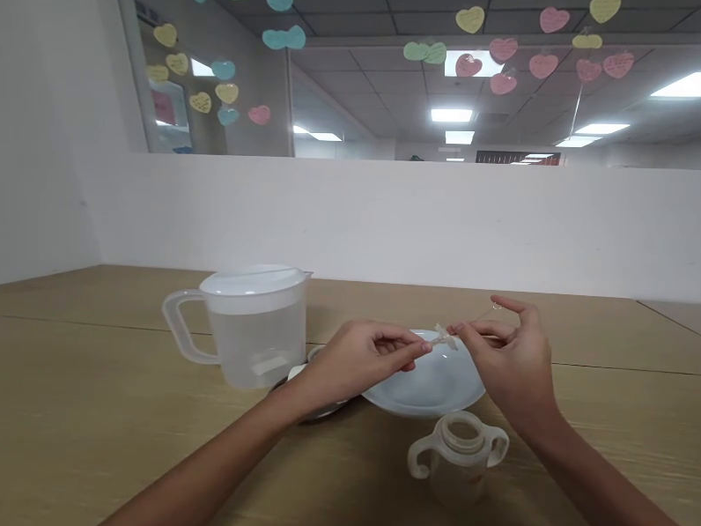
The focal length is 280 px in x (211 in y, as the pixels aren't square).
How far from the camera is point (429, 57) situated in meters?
0.664

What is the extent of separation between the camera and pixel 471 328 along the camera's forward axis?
9.51 inches

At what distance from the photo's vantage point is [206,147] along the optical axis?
206.0cm

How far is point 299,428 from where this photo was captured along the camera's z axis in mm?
405

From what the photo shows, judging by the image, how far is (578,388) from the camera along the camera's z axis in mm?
418

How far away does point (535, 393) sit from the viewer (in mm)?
186

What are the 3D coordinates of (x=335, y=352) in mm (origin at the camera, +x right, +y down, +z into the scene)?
(-8, 94, 243)

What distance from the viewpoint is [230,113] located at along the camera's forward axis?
3.179 ft

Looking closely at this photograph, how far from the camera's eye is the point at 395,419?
0.379 meters

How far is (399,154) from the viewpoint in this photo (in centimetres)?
499.0

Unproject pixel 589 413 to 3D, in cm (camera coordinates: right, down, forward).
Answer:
(34.6, 29.2, 36.6)

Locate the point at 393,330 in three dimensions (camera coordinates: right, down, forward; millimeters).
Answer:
(41, 80, 258)

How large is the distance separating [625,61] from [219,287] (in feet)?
3.639
